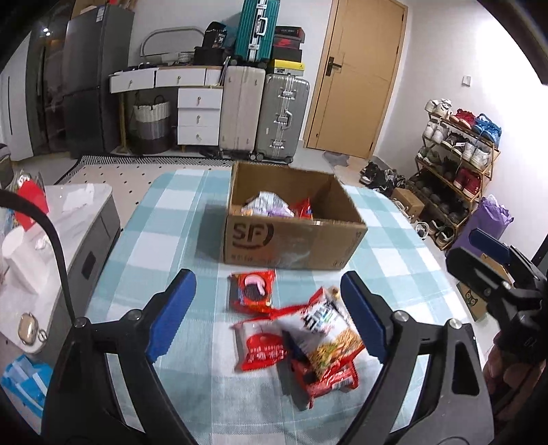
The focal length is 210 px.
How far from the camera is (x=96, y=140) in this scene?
56.64 inches

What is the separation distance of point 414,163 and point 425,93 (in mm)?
797

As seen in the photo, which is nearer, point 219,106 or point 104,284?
point 104,284

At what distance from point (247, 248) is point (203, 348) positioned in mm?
163

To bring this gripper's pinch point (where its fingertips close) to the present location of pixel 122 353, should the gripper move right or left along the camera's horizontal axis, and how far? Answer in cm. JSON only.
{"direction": "left", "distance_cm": 4.9}

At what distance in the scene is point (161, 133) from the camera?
1625 mm

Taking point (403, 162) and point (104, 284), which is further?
point (403, 162)

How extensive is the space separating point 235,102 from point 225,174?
1.22 metres

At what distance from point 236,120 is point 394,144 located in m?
1.84

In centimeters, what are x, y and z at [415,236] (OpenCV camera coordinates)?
(41.5, 6.0, 48.9)

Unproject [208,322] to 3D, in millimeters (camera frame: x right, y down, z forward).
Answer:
(-81, 144, 249)

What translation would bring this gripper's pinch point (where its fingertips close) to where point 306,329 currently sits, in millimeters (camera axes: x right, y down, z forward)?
(41, 88, 69)

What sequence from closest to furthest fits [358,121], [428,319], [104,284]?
[104,284] → [428,319] → [358,121]

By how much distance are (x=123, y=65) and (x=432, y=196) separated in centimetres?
312.7

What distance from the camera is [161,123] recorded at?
1567mm

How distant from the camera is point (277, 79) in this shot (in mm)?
1398

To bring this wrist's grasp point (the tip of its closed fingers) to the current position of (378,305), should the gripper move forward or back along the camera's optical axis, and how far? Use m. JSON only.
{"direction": "back", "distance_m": 0.053}

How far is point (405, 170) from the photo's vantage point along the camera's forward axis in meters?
1.94

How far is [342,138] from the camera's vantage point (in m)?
2.32

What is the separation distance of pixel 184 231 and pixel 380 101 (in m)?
2.63

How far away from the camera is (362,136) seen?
91.10 inches

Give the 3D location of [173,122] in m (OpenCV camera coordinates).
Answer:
(-0.875, -0.856, 1.662)

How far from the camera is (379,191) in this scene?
5.280ft

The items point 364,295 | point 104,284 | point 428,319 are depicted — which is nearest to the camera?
point 364,295

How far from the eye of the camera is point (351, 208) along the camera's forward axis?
328mm

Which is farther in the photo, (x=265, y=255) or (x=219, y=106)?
(x=219, y=106)

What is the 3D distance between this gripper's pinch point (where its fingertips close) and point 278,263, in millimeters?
217
